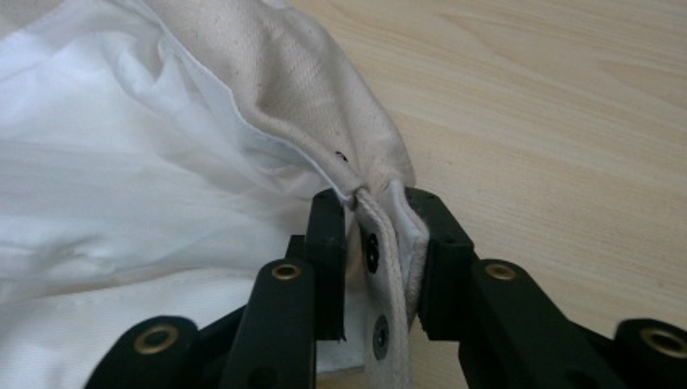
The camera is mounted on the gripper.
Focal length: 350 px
Tell me the distance between the cream brim at (324,106) and point (80,201). It's about 10.8 centimetres.
How far back from the lens is the cream brim at (324,106)? It's about 11.4 centimetres away.
camera to point (284,274) distance pls Depth: 7.2 centimetres.
